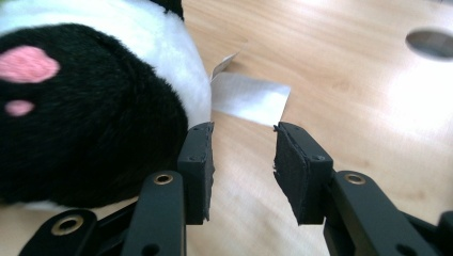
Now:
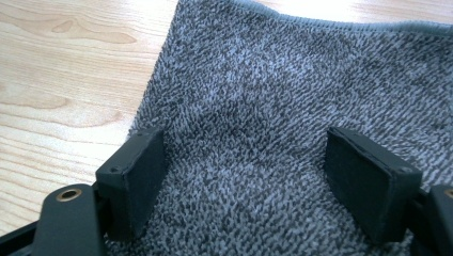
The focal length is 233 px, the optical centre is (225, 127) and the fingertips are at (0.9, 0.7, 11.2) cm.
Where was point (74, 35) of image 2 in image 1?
[353, 98]
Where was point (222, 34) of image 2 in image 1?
out of view
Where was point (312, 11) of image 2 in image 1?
out of view
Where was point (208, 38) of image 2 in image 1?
out of view
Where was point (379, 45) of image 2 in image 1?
out of view
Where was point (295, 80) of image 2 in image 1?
out of view
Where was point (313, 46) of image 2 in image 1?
out of view
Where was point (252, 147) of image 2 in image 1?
out of view
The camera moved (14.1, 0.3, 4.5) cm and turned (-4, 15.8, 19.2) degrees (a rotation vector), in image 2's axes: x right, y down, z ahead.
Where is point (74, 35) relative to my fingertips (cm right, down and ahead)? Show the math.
In image 1: (353, 98)
Lens distortion: small
Without the rotation = (353, 98) rotated by (4, -15.8, -19.2) degrees = (264, 58)
Disparity in x = 264 − 74 = 190 px
Pixels from centre = 264 − 225 = 39 px
Depth = (focal length × move right − pixels from centre × move ahead) / disparity = (233 × 14.1 − 39 × 4.5) / 190 = (3285.3 − 175.5) / 190 = 3109.8 / 190 = 16.4 cm
Right of the camera ≈ -10.8 cm
Down from the camera ≈ -6.6 cm
From the fingertips = (right, down, depth) − fingertips = (-10.8, -6.6, 16.4) − (0.9, 0.7, 11.2) = (-11.7, -7.3, 5.2) cm
Would closing now pinch that exact spot? no
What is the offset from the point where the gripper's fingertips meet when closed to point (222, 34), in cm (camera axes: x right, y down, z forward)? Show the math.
In image 1: out of view, so can't triangulate
Depth ≈ 12.0 cm
Right of the camera = (x − centre x) × depth / focal length = (222 − 225) × 12.0 / 233 = -0.2 cm
Down from the camera = (y − centre y) × depth / focal length = (34 − 127) × 12.0 / 233 = -4.8 cm
From the fingertips = (right, down, depth) − fingertips = (-0.2, -4.8, 12.0) − (0.9, 0.7, 11.2) = (-1.1, -5.5, 0.8) cm
Would closing now pinch that exact spot? no
